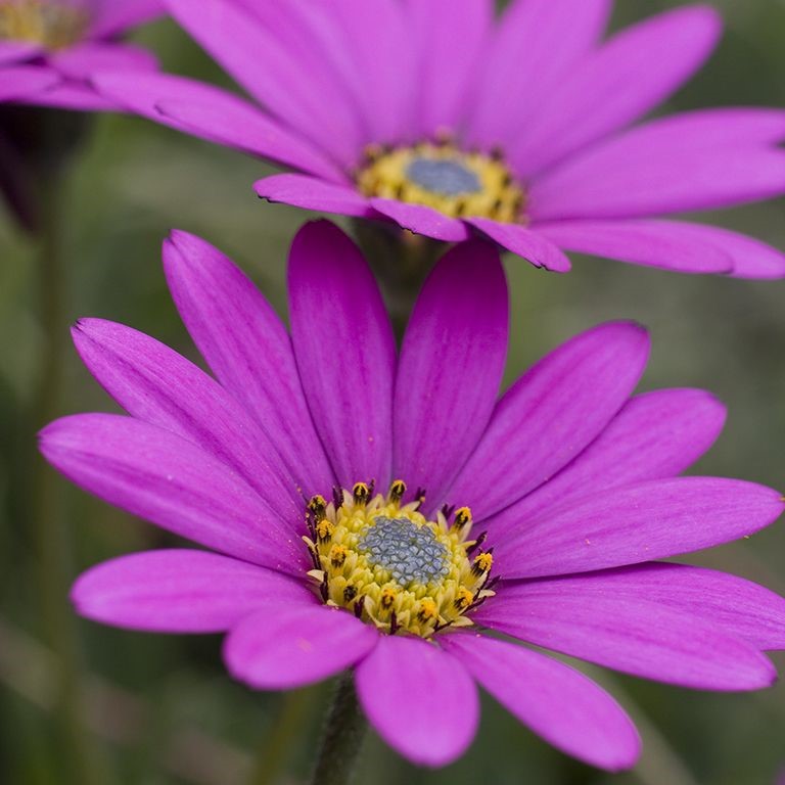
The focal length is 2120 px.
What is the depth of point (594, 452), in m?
0.152
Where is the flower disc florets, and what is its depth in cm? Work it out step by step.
Location: (396, 560)
Endpoints: (308, 523), (486, 597)
Size in the image = √((486 - 308)² + (597 - 523)²) = 193 px
Real size ≈ 1.4 cm
Depth = focal length · real size / size in the image = 2120 · 1.4 / 193 = 15.4 cm
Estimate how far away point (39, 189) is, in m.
0.175
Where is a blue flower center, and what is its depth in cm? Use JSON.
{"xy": [405, 551], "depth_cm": 15.4}
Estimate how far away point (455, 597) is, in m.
0.153
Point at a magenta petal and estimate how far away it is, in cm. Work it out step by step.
Location: (627, 633)
Endpoints: (494, 598), (776, 674)
Size in the image = √((776 - 494)² + (674 - 598)²) = 292 px
Real size ≈ 1.9 cm
Depth = focal length · real size / size in the image = 2120 · 1.9 / 292 = 13.8 cm
